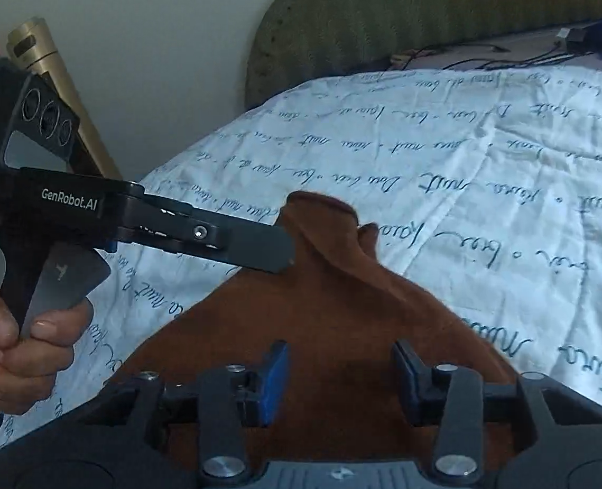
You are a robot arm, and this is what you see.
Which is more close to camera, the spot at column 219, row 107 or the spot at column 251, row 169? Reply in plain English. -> The nearer to the camera, of the spot at column 219, row 107 and the spot at column 251, row 169, is the spot at column 251, row 169.
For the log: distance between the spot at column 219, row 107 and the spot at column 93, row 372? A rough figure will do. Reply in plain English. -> The estimated distance from the spot at column 93, row 372 to the spot at column 219, row 107 is 97 centimetres.
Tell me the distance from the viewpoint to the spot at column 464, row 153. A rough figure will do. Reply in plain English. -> The distance between the camera and the spot at column 464, row 153 comes out to 33 centimetres.
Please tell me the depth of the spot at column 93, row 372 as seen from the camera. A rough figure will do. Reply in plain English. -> The range from the camera to the spot at column 93, row 372 is 28 centimetres.
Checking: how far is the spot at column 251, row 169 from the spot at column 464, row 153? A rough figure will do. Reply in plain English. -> The actual distance between the spot at column 251, row 169 and the spot at column 464, row 153 is close to 25 centimetres.
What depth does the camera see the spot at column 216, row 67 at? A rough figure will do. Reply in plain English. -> Relative to the camera, the spot at column 216, row 67 sits at a depth of 104 centimetres.
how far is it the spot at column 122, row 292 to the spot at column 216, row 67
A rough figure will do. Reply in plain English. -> The straight-line distance between the spot at column 122, row 292 and the spot at column 216, row 67 is 87 centimetres.
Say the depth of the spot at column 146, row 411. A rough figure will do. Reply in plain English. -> Along the camera's viewing axis, the spot at column 146, row 411 is 7 centimetres out.
